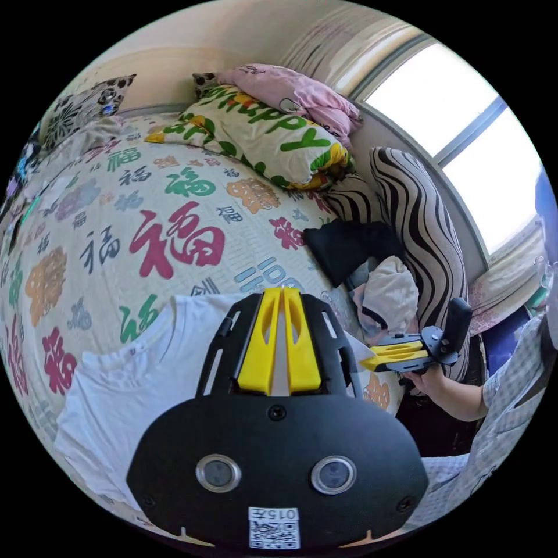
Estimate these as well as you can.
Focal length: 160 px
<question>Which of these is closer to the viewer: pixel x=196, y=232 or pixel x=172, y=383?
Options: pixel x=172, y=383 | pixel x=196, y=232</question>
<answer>pixel x=172, y=383</answer>
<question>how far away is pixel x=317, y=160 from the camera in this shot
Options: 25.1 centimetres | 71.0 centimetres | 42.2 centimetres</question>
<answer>42.2 centimetres</answer>
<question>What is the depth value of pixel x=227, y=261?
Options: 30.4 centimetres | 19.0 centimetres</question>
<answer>30.4 centimetres</answer>
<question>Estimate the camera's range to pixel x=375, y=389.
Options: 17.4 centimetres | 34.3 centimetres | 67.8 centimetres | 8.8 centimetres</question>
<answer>34.3 centimetres</answer>
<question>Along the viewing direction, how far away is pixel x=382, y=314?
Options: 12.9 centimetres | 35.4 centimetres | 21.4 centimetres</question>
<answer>35.4 centimetres</answer>
